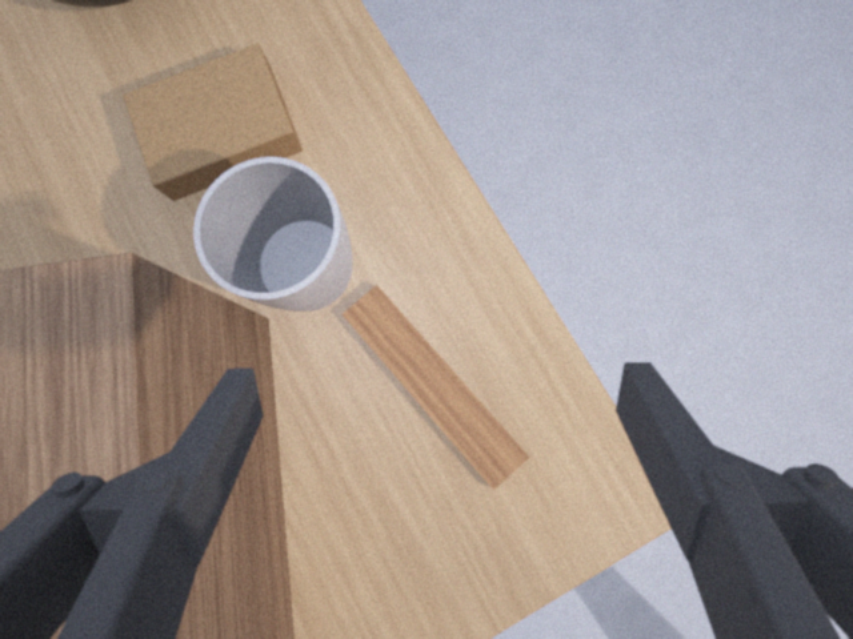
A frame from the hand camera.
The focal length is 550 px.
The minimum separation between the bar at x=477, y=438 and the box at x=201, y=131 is 0.13 metres.
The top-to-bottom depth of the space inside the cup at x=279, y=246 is 0.09 metres.
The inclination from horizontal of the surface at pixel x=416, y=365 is 0°.
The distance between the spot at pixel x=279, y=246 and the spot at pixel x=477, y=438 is 0.21 metres.
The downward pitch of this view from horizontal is 81°.
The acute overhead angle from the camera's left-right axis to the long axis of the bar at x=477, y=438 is 49°.
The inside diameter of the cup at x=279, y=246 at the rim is 0.08 metres.
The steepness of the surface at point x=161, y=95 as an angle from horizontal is 0°.
